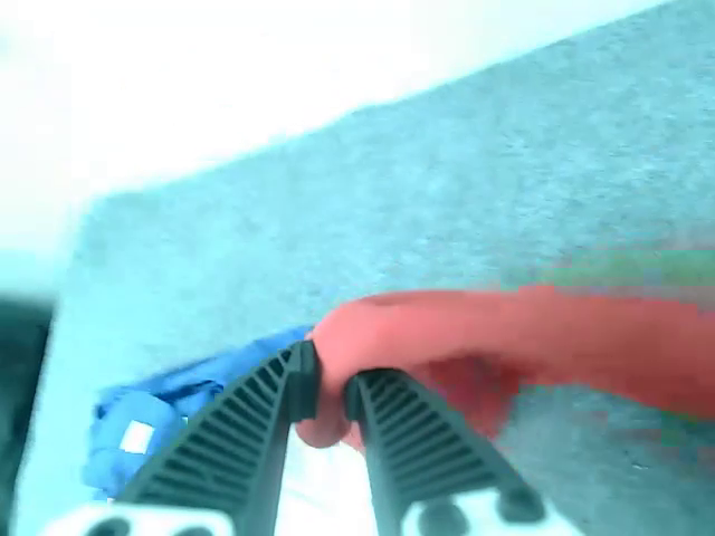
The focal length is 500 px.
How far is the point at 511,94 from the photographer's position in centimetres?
45.9

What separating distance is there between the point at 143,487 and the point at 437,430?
0.053m

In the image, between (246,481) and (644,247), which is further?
(644,247)

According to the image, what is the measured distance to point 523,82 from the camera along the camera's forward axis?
460mm

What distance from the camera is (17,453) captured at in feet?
1.828

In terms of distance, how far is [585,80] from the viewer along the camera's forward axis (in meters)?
0.436

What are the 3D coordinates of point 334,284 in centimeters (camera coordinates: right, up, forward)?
(-1.8, -1.3, 44.0)

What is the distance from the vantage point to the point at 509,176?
0.422 meters

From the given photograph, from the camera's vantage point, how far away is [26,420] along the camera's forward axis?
1.874 feet

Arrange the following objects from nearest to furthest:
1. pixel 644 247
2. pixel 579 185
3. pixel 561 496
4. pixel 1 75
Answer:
pixel 561 496 → pixel 644 247 → pixel 579 185 → pixel 1 75

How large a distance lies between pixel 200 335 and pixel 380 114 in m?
0.278

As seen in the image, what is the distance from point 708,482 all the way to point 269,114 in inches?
18.42

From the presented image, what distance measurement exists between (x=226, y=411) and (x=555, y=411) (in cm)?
28.7

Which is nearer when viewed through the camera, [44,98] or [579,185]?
[579,185]

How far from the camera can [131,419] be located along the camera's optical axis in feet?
1.068

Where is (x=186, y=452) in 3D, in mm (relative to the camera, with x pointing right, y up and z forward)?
(-31, -34, 93)

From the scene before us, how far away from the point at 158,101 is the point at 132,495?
49.5 cm

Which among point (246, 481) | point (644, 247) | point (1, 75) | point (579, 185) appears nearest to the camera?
point (246, 481)

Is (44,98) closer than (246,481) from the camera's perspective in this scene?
No

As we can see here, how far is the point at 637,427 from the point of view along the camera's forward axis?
0.313 meters

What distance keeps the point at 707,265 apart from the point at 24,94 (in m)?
0.596

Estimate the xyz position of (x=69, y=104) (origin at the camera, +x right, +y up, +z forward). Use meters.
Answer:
(-0.282, 0.162, 0.499)

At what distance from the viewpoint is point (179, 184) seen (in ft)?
1.890
